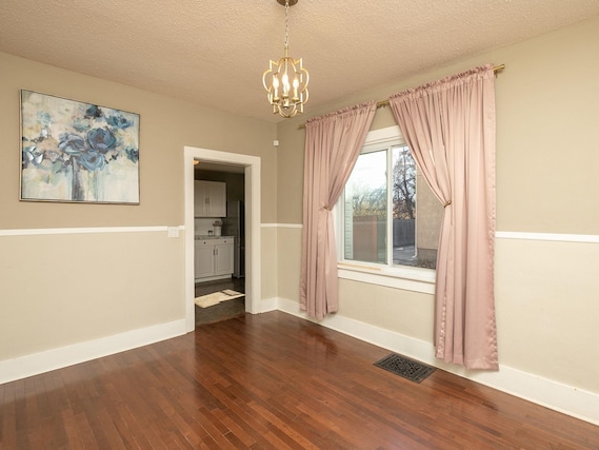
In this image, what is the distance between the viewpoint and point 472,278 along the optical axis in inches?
99.3

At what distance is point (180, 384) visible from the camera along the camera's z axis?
2499 millimetres

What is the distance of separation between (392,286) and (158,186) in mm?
2732

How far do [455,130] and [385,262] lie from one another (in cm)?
149

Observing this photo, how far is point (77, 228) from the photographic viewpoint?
9.42 feet

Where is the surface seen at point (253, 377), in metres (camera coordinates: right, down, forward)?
(-0.40, 1.30, 2.61)

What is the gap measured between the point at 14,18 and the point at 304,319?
388 centimetres

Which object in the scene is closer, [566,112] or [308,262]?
[566,112]

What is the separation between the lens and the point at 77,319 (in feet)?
9.42

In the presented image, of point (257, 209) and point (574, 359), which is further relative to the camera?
point (257, 209)

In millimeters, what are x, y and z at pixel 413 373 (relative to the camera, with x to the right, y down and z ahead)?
(989, 1294, 2707)

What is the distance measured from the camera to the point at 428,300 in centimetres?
291

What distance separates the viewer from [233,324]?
3898 mm

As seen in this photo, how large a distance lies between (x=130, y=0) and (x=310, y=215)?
8.59ft

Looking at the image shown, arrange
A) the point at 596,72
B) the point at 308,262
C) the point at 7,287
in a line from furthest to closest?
the point at 308,262, the point at 7,287, the point at 596,72

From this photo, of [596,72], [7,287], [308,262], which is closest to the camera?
[596,72]

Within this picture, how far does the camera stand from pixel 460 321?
8.47ft

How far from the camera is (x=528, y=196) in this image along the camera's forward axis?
7.79 ft

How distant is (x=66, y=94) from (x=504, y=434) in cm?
434

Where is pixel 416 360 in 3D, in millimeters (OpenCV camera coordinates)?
(1103, 1285, 2940)

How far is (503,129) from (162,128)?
3.29 meters

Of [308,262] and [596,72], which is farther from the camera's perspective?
[308,262]

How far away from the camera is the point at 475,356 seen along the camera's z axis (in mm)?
2526
